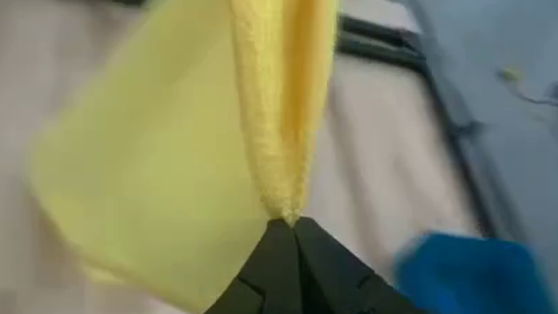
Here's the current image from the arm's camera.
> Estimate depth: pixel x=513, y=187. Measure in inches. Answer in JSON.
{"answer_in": 95.9}
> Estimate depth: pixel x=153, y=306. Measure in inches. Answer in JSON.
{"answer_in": 16.3}
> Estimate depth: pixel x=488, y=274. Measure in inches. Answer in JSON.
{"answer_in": 24.9}
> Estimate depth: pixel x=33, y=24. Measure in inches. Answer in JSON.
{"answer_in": 19.5}
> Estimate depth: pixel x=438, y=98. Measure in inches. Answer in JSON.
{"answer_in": 31.7}
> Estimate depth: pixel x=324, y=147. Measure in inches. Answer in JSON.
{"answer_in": 24.9}
